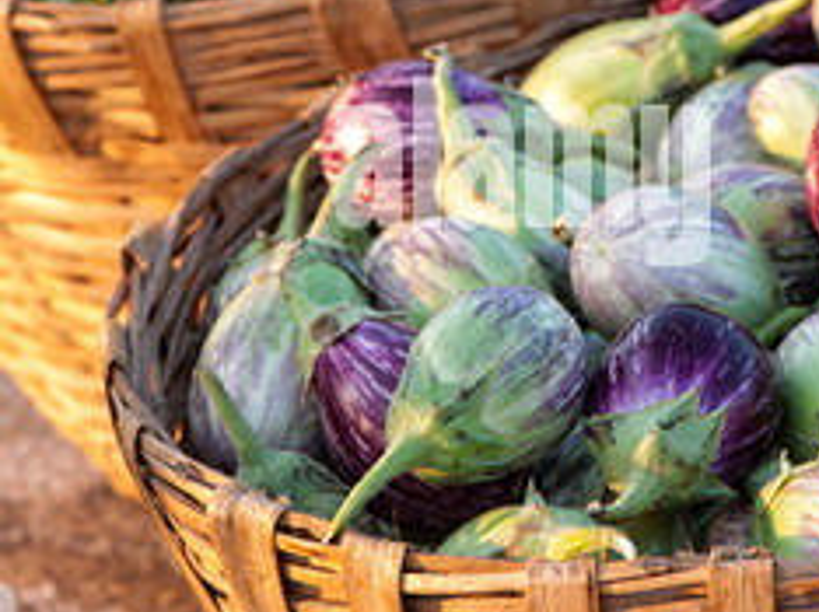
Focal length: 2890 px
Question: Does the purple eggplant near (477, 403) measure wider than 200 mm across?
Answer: Nope

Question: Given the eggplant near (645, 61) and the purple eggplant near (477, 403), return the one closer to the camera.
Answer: The purple eggplant

